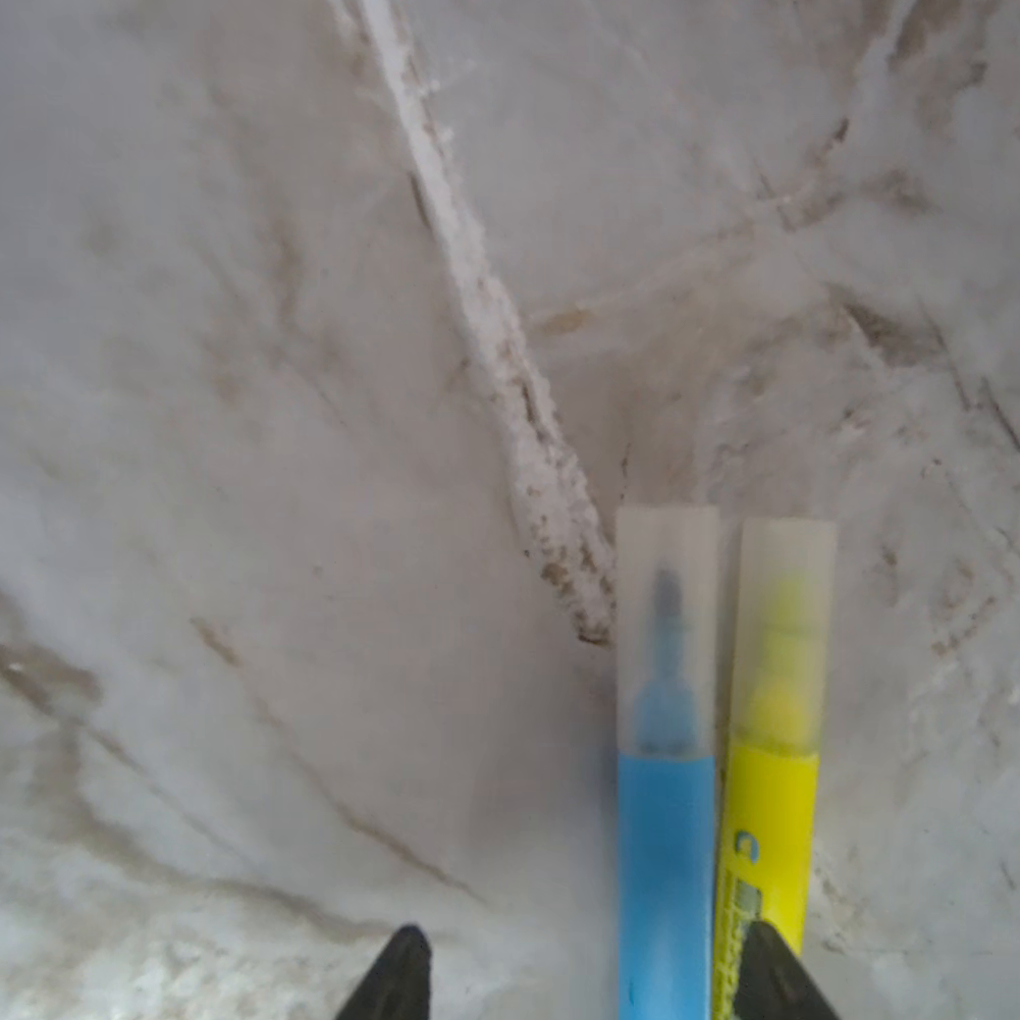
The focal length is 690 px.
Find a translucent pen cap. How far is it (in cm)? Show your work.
Location: (665, 539)
Edges: (614, 631), (716, 631)
Size in pixels = 716 - 614 = 102 px
Real size: about 1.8 cm
Distance = focal length * real size / size in pixels = 690 * 1.8 / 102 = 12.2 cm
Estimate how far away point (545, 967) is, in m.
0.118
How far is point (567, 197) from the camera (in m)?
0.101
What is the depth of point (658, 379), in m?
0.109
